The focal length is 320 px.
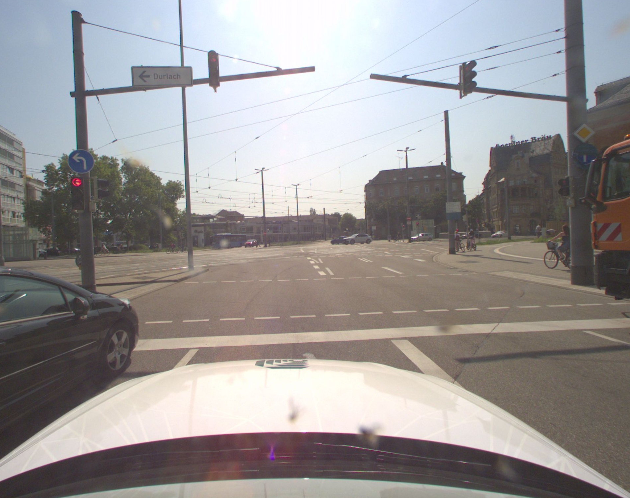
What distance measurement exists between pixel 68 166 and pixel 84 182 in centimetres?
5919

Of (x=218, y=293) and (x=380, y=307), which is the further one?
(x=218, y=293)

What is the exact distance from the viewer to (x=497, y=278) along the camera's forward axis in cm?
1237

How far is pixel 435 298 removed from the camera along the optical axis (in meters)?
8.31

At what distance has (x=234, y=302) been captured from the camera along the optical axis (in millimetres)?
7792

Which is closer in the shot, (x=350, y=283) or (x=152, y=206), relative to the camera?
(x=350, y=283)

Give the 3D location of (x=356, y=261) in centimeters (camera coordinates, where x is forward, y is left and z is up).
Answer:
(2058, -251, -74)

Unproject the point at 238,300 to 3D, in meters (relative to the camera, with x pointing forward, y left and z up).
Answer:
(7.98, 1.98, -1.28)

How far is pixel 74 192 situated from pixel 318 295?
63156mm

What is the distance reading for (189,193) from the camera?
14.8m

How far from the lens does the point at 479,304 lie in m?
7.67

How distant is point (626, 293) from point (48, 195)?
230 ft

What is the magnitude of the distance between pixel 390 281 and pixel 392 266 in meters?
5.67

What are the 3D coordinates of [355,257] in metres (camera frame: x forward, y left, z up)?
(23.62, -2.78, -0.59)

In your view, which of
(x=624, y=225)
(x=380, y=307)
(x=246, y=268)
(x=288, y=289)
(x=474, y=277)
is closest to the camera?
(x=624, y=225)

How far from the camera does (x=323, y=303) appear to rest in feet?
25.4

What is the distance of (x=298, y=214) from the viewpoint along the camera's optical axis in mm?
77964

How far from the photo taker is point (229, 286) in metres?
10.6

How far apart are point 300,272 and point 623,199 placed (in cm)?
1124

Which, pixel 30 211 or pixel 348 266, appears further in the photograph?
pixel 30 211

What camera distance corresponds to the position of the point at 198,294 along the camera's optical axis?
896 centimetres

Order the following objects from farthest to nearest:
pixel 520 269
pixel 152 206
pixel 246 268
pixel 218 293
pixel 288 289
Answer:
pixel 152 206 → pixel 246 268 → pixel 520 269 → pixel 288 289 → pixel 218 293

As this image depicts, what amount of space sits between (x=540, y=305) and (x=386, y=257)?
1571 centimetres
